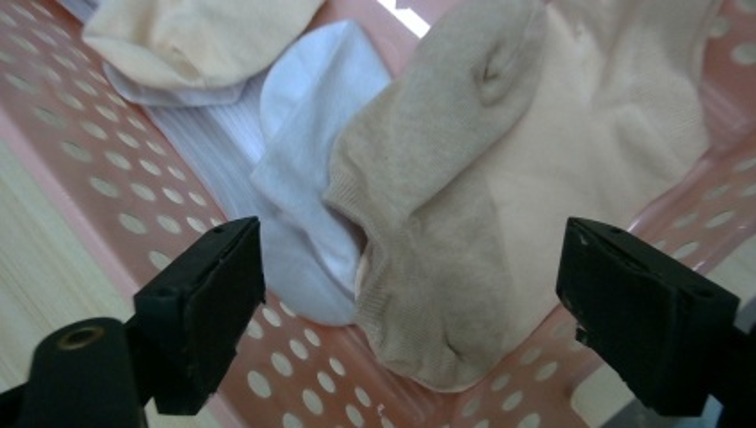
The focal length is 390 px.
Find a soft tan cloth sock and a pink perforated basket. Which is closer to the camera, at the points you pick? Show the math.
Soft tan cloth sock: pixel (179, 43), depth ≈ 16.6 cm
Pink perforated basket: pixel (307, 378), depth ≈ 12.9 cm
Comparison: 12.9 < 16.6
Answer: pink perforated basket
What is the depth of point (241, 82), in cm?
17.0
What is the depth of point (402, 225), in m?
0.145
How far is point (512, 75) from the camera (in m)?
0.152
